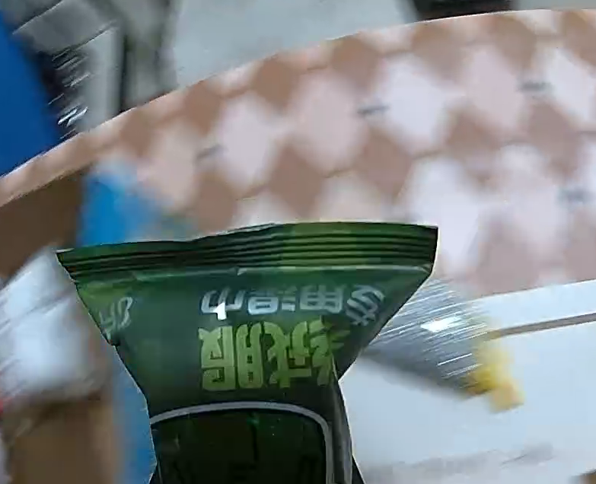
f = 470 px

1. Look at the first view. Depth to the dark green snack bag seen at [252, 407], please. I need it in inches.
3.1 inches
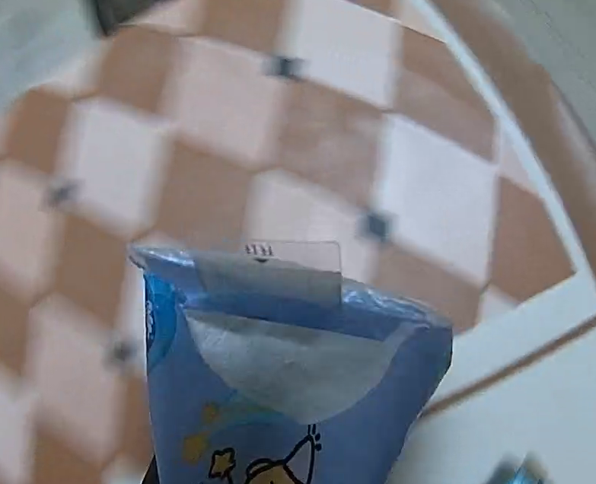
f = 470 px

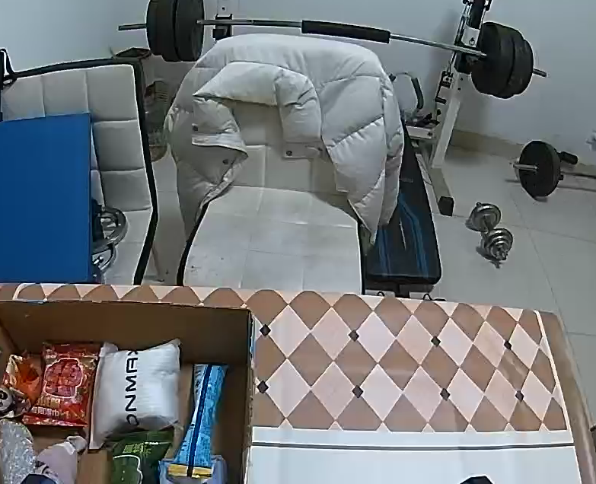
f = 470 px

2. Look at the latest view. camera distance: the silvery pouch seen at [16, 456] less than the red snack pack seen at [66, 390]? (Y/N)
Y
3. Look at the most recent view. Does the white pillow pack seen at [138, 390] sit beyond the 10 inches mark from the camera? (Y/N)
Y
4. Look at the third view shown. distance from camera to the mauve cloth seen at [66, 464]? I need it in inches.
15.6 inches
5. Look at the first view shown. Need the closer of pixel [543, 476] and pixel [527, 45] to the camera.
pixel [543, 476]
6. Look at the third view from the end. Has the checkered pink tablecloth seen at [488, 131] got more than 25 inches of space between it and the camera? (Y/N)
N
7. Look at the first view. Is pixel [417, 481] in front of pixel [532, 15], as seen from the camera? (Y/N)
Y
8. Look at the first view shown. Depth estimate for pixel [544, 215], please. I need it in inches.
9.7 inches
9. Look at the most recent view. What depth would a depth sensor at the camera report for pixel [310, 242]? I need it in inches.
44.5 inches
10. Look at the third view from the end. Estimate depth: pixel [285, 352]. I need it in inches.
3.2 inches
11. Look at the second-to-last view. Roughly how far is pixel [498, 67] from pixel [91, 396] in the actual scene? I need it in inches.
8.5 inches
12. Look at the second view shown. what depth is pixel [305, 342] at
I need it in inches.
3.2 inches
